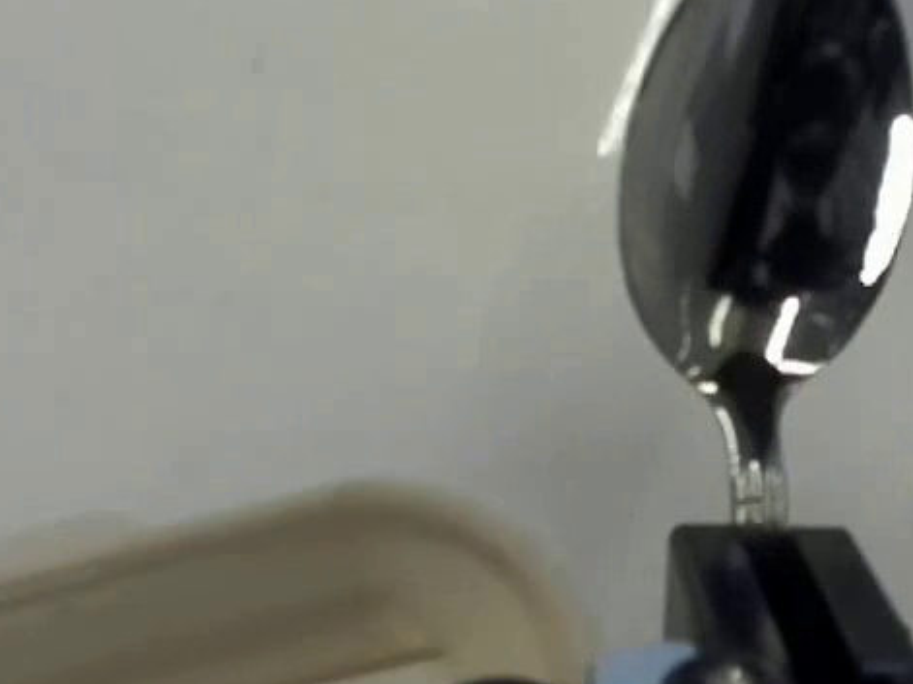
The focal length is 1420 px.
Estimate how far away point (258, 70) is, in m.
0.24
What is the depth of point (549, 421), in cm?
24.9
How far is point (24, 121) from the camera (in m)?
0.24
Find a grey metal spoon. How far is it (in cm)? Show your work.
Position in the image: (766, 148)
Edges: (621, 168), (897, 247)
Size in pixels = √((897 - 621)² + (247 - 168)²) = 287 px
Real size ≈ 3.4 cm
Distance from the camera = focal length × real size / size in pixels = 1420 × 3.4 / 287 = 16.8 cm
